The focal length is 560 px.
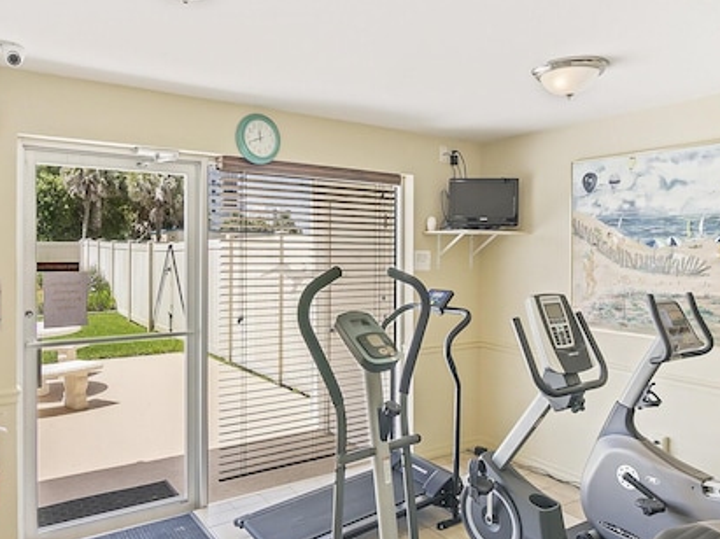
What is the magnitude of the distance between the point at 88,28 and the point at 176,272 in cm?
144

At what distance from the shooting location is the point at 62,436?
292 centimetres

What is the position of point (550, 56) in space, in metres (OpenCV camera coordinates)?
(0.83, -0.94, 2.51)

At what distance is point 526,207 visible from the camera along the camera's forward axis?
4.13m

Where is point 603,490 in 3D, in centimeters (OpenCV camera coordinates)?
(120, 110, 290)

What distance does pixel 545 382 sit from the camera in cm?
237

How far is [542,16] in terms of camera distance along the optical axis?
2.09 m

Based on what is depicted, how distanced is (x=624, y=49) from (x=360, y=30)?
115 cm

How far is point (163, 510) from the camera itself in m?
3.15

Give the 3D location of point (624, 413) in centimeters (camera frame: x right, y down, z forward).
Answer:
(131, 72, 292)

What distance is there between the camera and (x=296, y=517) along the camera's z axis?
305 centimetres

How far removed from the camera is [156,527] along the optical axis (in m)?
3.03

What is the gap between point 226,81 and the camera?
2782 millimetres

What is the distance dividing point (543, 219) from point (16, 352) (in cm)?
334

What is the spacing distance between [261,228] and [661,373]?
2506 mm

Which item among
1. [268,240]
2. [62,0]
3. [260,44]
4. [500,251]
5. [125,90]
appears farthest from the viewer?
[500,251]

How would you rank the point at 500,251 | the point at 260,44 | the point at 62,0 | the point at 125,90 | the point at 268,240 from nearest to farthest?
the point at 62,0
the point at 260,44
the point at 125,90
the point at 268,240
the point at 500,251

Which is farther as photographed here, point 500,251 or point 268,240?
point 500,251

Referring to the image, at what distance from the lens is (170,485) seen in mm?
3304

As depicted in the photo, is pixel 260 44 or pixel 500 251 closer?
pixel 260 44

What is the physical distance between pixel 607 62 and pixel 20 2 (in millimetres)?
2393

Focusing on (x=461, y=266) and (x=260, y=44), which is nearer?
(x=260, y=44)

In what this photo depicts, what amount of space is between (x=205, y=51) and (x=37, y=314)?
5.18 ft
